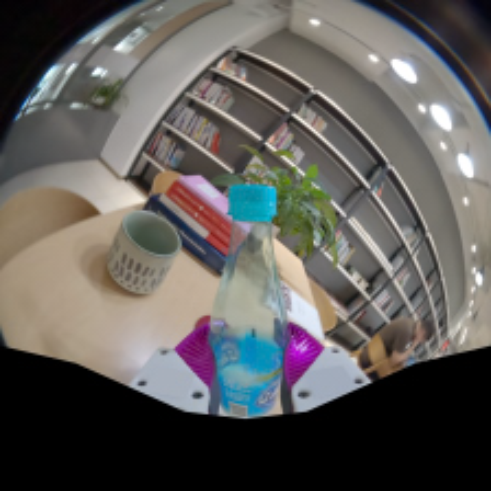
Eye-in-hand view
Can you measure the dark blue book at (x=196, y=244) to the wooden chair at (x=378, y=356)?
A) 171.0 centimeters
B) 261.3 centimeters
A)

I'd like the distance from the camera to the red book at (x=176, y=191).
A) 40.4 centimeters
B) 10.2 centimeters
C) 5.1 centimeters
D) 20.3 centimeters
A)

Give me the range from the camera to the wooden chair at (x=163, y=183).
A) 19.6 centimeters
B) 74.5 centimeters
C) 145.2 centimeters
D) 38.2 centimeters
B)

